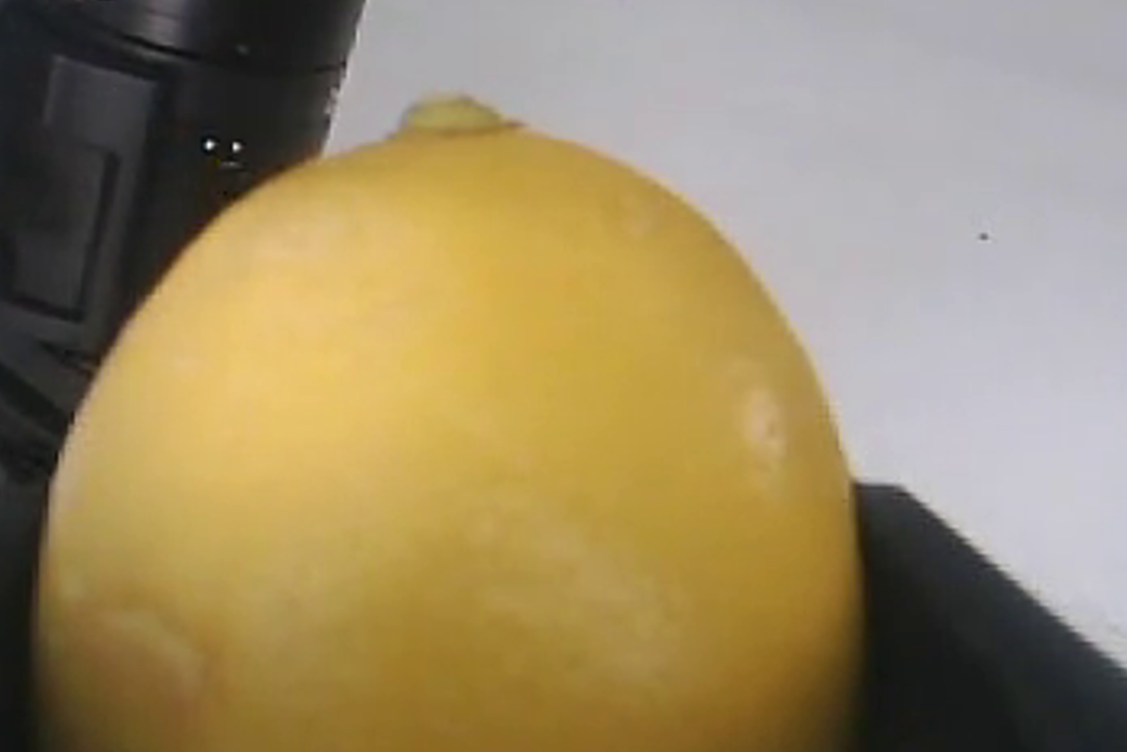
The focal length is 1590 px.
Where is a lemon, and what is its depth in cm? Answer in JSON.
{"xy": [448, 568], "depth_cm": 9.2}
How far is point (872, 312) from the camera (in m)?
0.482
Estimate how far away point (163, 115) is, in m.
0.265
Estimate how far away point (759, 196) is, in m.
0.525
